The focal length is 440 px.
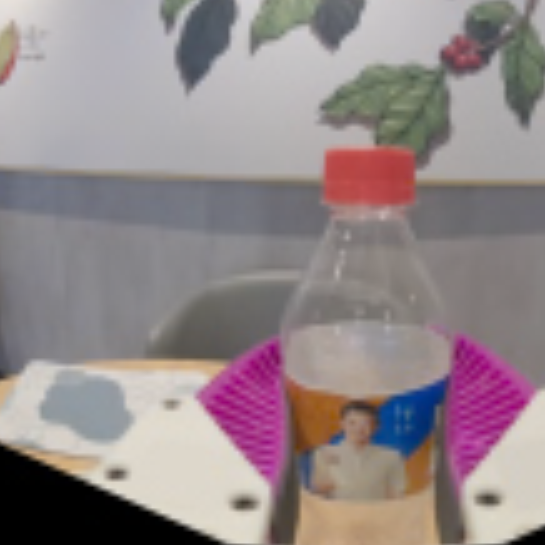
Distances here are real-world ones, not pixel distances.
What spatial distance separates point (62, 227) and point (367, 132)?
1.144 meters

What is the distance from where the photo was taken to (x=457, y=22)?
1047 millimetres

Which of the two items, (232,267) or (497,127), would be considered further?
(232,267)

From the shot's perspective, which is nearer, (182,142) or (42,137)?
(182,142)

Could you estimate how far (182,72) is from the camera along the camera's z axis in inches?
49.03

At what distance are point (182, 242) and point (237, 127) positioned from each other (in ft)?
1.346

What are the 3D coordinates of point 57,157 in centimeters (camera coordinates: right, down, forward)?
(-79.7, -35.4, 141.0)

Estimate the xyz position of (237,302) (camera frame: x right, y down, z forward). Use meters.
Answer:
(-0.095, 0.083, 1.173)

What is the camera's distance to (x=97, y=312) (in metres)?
1.547

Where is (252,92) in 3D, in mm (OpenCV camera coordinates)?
(-72, -521, 1215)

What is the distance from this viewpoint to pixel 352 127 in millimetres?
1181

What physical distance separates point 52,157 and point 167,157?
1.627 ft

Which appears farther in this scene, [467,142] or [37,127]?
[37,127]

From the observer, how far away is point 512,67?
3.431ft

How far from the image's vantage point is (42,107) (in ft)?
4.551

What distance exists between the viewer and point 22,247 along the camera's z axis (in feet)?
5.171

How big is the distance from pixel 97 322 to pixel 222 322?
0.675m

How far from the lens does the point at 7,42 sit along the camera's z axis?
1376mm

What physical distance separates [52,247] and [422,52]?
4.835 feet

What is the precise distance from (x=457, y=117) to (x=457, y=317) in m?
0.618

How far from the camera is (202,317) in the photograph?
1.125m
